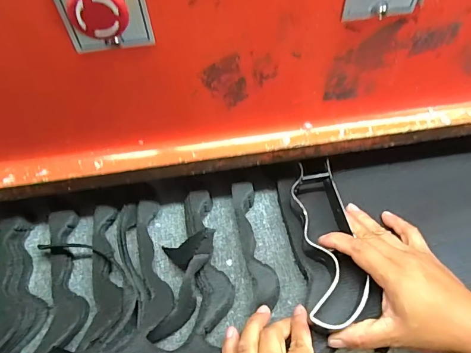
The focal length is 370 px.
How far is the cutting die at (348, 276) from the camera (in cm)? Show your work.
Edge pixels: (326, 158), (352, 323)
Physical span ≈ 17.0 cm
Span in pixels = √((352 − 326)² + (323 − 158)²) = 167 px
Distance = focal length × physical span ÷ span in pixels = 370 × 17.0 ÷ 167 = 37.7 cm
